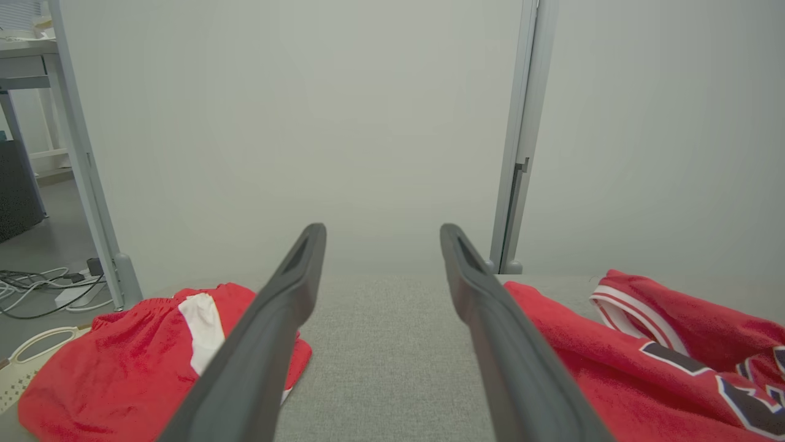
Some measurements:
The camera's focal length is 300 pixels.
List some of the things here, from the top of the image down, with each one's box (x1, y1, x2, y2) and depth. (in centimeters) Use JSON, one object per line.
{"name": "red sports jersey", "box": [505, 272, 785, 442], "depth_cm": 20.0}
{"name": "white power strip", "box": [55, 273, 102, 308], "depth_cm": 94.1}
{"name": "red sports jersey", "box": [18, 284, 312, 442], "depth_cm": 25.8}

